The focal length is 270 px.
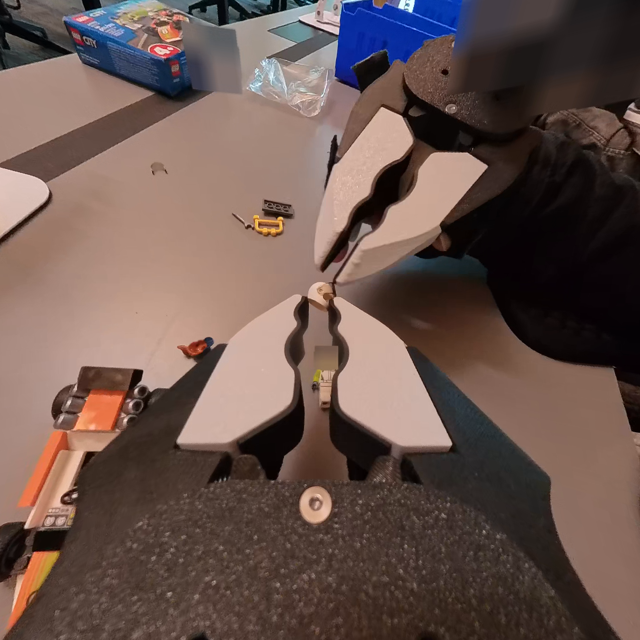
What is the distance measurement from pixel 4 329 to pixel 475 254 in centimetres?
38.3

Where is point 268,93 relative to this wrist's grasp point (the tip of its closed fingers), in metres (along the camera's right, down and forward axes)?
(-0.078, -0.335, 0.266)

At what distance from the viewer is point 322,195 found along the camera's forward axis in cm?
32.2

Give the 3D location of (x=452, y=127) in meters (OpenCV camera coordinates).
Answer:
(0.069, -0.101, 0.140)

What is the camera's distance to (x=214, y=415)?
0.227 feet

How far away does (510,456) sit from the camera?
0.062 m

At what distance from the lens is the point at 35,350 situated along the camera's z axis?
0.566 feet

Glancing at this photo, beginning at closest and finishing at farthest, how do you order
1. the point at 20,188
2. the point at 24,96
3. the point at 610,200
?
the point at 610,200 → the point at 20,188 → the point at 24,96

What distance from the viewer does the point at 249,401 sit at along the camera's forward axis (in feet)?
0.240

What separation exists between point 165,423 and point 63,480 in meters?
0.126

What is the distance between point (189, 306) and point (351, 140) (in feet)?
0.528

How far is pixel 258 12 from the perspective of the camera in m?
3.030

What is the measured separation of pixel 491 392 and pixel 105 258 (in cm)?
33.4

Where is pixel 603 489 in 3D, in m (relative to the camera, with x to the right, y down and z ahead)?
(0.208, 0.124, 0.197)

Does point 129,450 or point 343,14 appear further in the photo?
point 343,14

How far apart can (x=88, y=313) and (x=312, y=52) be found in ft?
2.515

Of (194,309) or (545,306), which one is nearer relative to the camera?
(194,309)

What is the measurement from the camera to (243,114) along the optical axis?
1.263 ft

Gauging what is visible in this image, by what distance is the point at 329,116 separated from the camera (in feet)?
1.443

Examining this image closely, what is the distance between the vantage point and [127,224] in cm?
24.0

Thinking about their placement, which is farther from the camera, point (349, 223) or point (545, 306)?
point (545, 306)

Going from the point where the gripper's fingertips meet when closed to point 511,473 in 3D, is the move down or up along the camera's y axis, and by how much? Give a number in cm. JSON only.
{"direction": "down", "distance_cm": 4.3}

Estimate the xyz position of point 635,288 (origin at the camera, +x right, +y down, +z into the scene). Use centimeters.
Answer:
(27.0, -2.7, 23.0)

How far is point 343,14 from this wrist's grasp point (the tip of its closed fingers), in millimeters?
629

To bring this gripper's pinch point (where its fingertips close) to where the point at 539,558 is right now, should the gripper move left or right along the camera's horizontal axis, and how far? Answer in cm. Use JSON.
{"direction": "right", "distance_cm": 3.9}

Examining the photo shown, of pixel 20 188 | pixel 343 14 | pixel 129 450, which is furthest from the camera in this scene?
pixel 343 14

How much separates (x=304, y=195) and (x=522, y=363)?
0.283 meters
